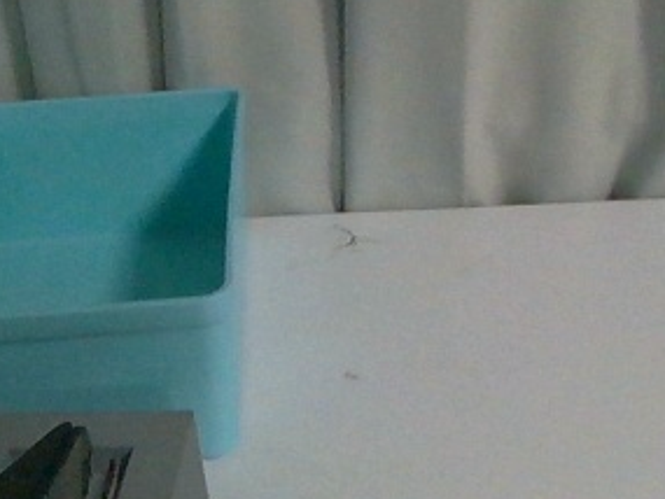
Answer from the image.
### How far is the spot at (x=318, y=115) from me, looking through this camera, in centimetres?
The spot at (x=318, y=115) is at a depth of 62.2 centimetres.

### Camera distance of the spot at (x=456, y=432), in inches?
Looking through the camera, the spot at (x=456, y=432) is about 18.8 inches away.

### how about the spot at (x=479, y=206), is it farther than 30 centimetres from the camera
yes

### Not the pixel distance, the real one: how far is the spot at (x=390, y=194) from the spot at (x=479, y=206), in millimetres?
The distance separating the spot at (x=390, y=194) and the spot at (x=479, y=206) is roughly 65 millimetres.

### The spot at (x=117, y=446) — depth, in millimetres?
The camera sees the spot at (x=117, y=446) at a depth of 360 millimetres.

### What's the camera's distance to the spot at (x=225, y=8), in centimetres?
From the lens, the spot at (x=225, y=8) is about 57.3 centimetres away.

